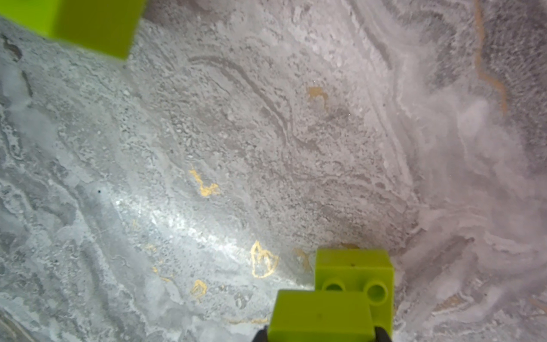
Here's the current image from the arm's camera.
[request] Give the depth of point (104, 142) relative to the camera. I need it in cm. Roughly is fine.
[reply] 14
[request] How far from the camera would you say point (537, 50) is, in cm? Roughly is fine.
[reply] 10
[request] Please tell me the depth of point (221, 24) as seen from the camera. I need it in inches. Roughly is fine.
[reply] 5
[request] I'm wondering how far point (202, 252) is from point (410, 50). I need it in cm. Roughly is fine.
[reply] 12
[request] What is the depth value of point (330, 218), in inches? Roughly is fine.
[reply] 5
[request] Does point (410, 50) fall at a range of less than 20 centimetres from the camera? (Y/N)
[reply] Y.
